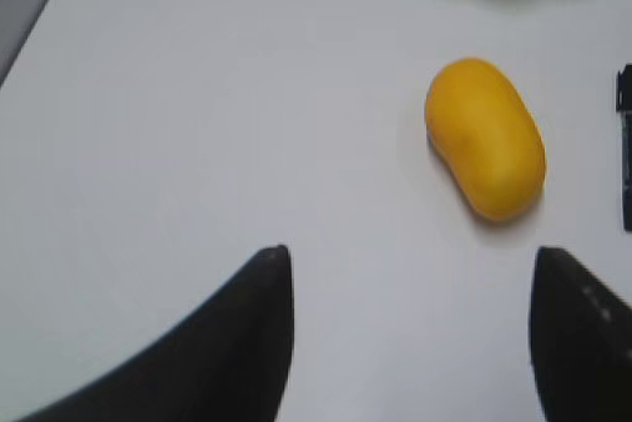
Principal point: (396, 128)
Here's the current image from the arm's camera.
Operator: What translation, in m, carries the fingertip point onto the mango? Express it along the camera axes: x forward, y left, z up.
Robot: 0.248, -0.050, 0.031
